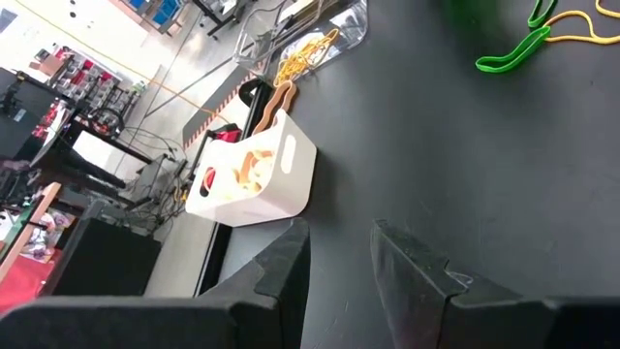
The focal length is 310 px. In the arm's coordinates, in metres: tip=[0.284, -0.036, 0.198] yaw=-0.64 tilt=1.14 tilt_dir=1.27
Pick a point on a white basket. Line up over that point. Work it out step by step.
White basket: pixel (278, 203)
Going straight down, the gripper lands at: (484, 337)
Gap right in the picture ≈ -0.188 m
Gap up in the picture ≈ 0.177 m
Picture right, in the arm's axes = (cos(yaw), sin(yaw)) = (cos(-0.64), sin(-0.64)) = (0.802, -0.597)
Picture up, in the arm's axes = (-sin(yaw), cos(yaw)) = (0.597, 0.802)
Move = gap right × picture right + gap up × picture up = -0.188 × (0.802, -0.597) + 0.177 × (0.597, 0.802) = (-0.045, 0.254) m
Target = tip + move = (0.284, -0.036) + (-0.045, 0.254) = (0.239, 0.218) m
Distance to move = √((-0.045)² + 0.254²) = 0.258 m
Lined up before moving (within 0.02 m)? 0.258 ≥ 0.02, so no
